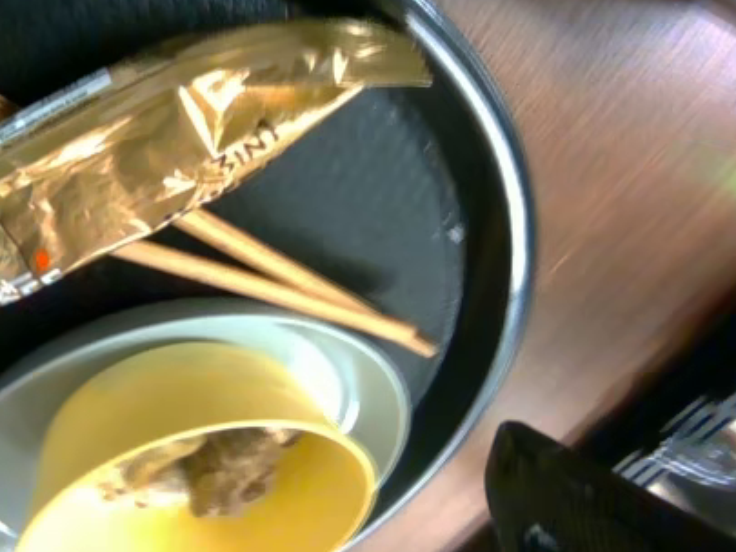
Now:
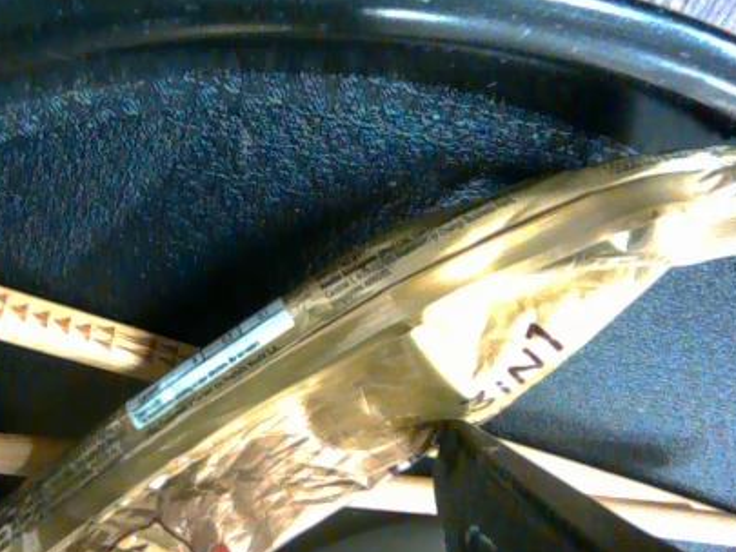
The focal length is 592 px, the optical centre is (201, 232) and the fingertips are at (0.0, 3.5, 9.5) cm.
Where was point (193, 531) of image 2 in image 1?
[24, 236]
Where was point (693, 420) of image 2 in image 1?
[390, 257]
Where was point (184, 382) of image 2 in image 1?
[33, 115]
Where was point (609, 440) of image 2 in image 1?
[335, 262]
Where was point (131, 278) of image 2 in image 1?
[2, 58]
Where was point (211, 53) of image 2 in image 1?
out of view
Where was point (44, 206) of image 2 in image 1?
out of view
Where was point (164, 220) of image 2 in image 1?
[30, 20]
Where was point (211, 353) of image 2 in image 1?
[55, 97]
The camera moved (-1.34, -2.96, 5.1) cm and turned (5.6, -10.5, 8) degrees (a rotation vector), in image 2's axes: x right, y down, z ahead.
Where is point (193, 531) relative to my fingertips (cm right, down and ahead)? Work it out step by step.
Match in image 1: (24, 236)
Lens distortion: small
With the camera's turn undone = (24, 236) rotated by (-5.6, 10.5, -8) degrees = (142, 309)
Parallax in y = 309 - 531 = -222 px
Pixels from centre = 309 - 232 = 77 px
Depth = (focal length * move down - pixels from centre * move ahead) / parallax = (592 * (-2.96) - 77 * 5.1) / (-222) = (-1752.32 - 392.7) / (-222) = -2145.02 / (-222) = 9.7 cm
Right of the camera = (x - centre x) * depth / focal length = (193 - 201) * 9.7 / 592 = -0.1 cm
Down from the camera = (y - centre y) * depth / focal length = (531 - 232) * 9.7 / 592 = 4.9 cm
Offset = (right, down, depth) - fingertips = (-0.1, 4.9, 9.7) - (0.0, 3.5, 9.5) = (-0.1, 1.4, 0.2) cm
Is that point where the fingertips would close? maybe
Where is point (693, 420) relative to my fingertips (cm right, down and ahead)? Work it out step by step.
Match in image 1: (390, 257)
Lens distortion: small
With the camera's turn undone = (390, 257) rotated by (-5.6, 10.5, -8) degrees = (526, 283)
Parallax in x = 526 - 693 = -167 px
Pixels from centre = 526 - 201 = 325 px
Depth = (focal length * move right - pixels from centre * move ahead) / parallax = (592 * (-1.34) - 325 * 5.1) / (-167) = (-793.28 - 1657.5) / (-167) = -2450.78 / (-167) = 14.7 cm
Right of the camera: about 12.4 cm
Down from the camera: about 4.7 cm
Offset = (right, down, depth) - fingertips = (12.4, 4.7, 14.7) - (0.0, 3.5, 9.5) = (12.4, 1.2, 5.2) cm
Is that point where the fingertips would close? no
